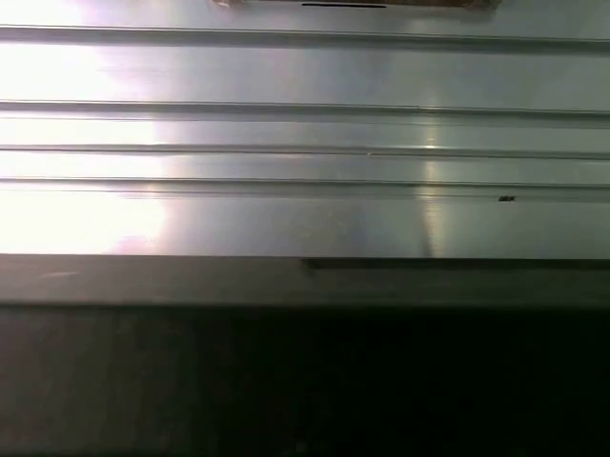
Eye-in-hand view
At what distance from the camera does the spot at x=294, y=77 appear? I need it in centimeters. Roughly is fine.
20 centimeters
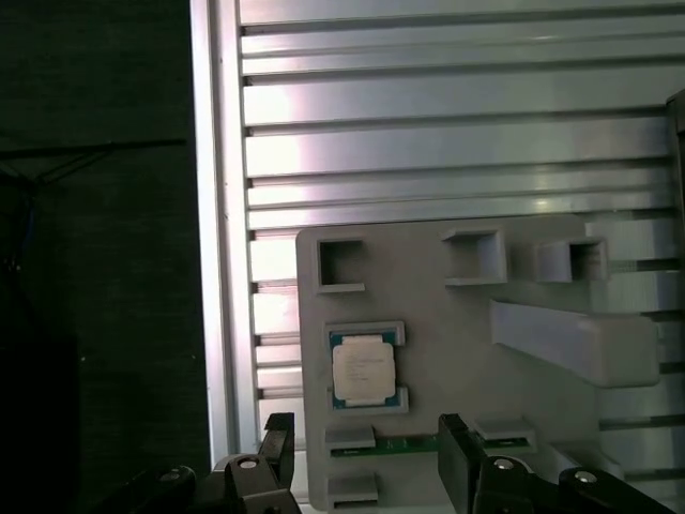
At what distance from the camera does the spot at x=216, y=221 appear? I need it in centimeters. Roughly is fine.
32 centimeters
